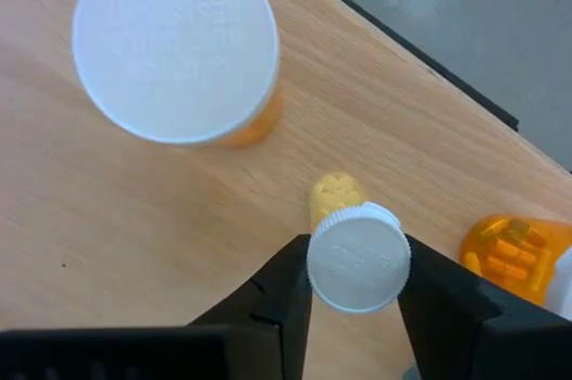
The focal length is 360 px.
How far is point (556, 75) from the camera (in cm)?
108.8
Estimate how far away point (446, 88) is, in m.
0.15
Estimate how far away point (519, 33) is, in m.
1.07
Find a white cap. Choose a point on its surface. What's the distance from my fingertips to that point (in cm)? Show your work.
Where the fingertips would meet: pixel (360, 254), depth ≈ 10.9 cm
White cap: pixel (359, 253), depth ≈ 8.8 cm
Ahead = object depth - fingertip depth = 8.8 - 10.9 = -2.1 cm
Right of the fingertips ≈ -0.2 cm
Down from the fingertips ≈ -0.4 cm
Total distance = √(ahead² + right² + down²) = √((-2.1)² + (-0.2)² + (-0.4)²) = 2.1 cm
